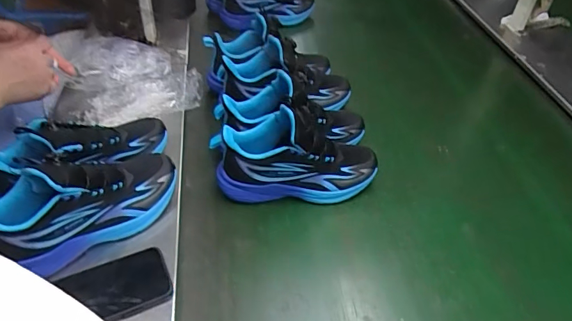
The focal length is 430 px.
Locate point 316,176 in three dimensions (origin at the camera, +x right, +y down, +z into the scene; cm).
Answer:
(4.6, 2.4, 65.9)

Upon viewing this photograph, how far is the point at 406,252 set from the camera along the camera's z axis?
63.3 cm

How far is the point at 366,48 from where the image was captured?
1155mm

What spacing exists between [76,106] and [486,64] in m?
1.065

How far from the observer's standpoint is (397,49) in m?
1.167

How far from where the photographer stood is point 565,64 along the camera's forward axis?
1119 mm

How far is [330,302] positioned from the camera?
0.564 m

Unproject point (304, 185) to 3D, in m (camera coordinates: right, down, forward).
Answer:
(0.029, 0.039, 0.666)

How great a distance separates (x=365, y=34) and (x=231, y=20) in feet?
1.136

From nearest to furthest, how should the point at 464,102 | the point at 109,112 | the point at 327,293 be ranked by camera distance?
the point at 327,293 < the point at 109,112 < the point at 464,102

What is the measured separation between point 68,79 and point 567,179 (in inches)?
36.37

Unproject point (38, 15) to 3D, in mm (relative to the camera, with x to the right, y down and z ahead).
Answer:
(-773, -452, 1343)

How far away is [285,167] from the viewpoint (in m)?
0.638

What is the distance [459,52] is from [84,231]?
108.7 cm

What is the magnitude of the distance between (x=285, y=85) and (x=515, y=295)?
0.452m

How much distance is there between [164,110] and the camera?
78.6 cm

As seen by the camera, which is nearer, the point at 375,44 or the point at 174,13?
the point at 174,13

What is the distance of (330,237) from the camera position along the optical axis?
0.648 meters

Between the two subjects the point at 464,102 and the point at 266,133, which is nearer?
the point at 266,133

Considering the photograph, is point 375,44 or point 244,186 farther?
point 375,44

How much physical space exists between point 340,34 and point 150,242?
78.5 cm

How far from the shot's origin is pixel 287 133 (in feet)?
2.139

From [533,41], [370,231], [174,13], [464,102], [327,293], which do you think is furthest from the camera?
[464,102]
